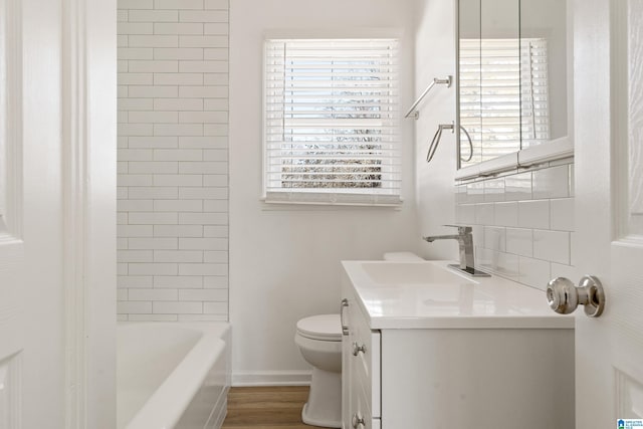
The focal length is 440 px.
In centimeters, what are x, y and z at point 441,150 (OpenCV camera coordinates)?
(58, -31, 213)

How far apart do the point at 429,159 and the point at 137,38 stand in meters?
1.97

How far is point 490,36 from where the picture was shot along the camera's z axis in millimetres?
1519

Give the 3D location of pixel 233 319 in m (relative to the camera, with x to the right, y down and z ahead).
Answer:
(-0.54, 0.65, 2.75)

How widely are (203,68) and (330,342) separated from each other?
182 cm

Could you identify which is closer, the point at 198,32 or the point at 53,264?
the point at 53,264

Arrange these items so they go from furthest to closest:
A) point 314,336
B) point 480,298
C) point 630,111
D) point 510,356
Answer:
point 314,336 > point 480,298 > point 510,356 > point 630,111

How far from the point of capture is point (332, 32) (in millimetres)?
2752

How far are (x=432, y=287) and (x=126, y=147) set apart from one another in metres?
2.24

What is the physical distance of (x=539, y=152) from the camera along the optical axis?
118 cm

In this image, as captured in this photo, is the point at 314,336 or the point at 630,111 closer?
the point at 630,111

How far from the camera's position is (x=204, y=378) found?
184cm

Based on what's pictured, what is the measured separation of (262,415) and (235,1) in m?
2.43

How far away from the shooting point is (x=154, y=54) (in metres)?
2.76

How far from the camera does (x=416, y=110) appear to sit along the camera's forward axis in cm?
265

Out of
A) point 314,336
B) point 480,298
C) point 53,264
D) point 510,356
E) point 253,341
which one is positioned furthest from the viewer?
point 253,341

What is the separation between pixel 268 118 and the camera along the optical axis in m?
2.77

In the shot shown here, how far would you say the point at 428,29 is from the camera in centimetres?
238

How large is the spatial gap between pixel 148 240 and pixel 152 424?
5.28ft

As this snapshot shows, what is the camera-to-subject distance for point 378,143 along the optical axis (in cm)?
279

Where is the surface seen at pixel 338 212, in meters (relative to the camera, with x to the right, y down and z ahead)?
(0.10, -0.01, 2.76)

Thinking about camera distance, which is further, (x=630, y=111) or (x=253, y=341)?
(x=253, y=341)

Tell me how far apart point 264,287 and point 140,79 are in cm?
150
